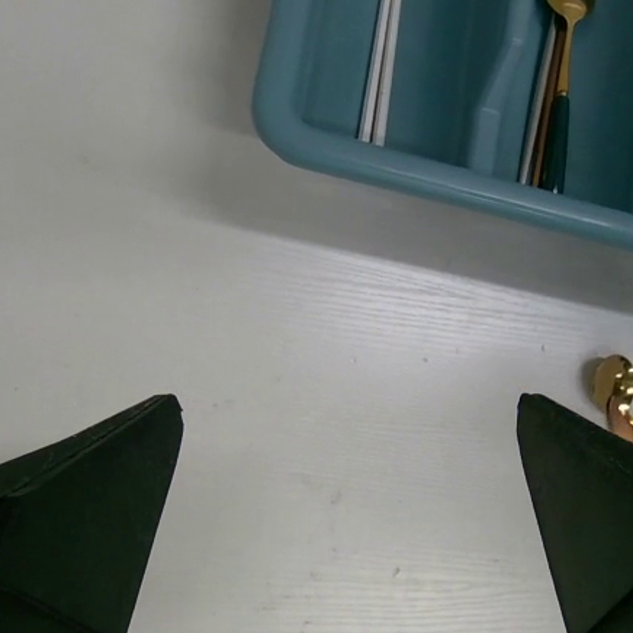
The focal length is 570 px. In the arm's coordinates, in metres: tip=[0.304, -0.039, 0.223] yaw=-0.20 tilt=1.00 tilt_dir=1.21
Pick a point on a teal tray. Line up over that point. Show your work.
Teal tray: pixel (471, 42)
Going straight down, the gripper lands at: (273, 400)
Offset right in the picture: about 0.116 m
Offset up in the picture: about 0.223 m
Picture right, in the arm's axes = (cos(yaw), sin(yaw)) = (cos(-0.20), sin(-0.20)) = (0.980, -0.199)
Picture up, in the arm's axes = (-sin(yaw), cos(yaw)) = (0.199, 0.980)
Move = offset right * picture right + offset up * picture up = 0.116 * (0.980, -0.199) + 0.223 * (0.199, 0.980) = (0.158, 0.195) m
Goal = tip + move = (0.304, -0.039) + (0.158, 0.195) = (0.462, 0.156) m
Length of the move = sqrt(0.158^2 + 0.195^2) = 0.251 m
Already lined up (within 0.02 m)? 0.251 >= 0.02, so no
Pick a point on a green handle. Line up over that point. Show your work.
Green handle: pixel (558, 132)
Going straight down, the gripper lands at: (273, 400)
Offset right in the picture: about 0.193 m
Offset up in the picture: about 0.185 m
Picture right, in the arm's axes = (cos(yaw), sin(yaw)) = (cos(-0.20), sin(-0.20)) = (0.980, -0.199)
Picture up, in the arm's axes = (-sin(yaw), cos(yaw)) = (0.199, 0.980)
Move = offset right * picture right + offset up * picture up = 0.193 * (0.980, -0.199) + 0.185 * (0.199, 0.980) = (0.226, 0.143) m
Goal = tip + move = (0.304, -0.039) + (0.226, 0.143) = (0.530, 0.104) m
Length of the move = sqrt(0.226^2 + 0.143^2) = 0.267 m
Already lined up (within 0.02 m)? 0.267 >= 0.02, so no
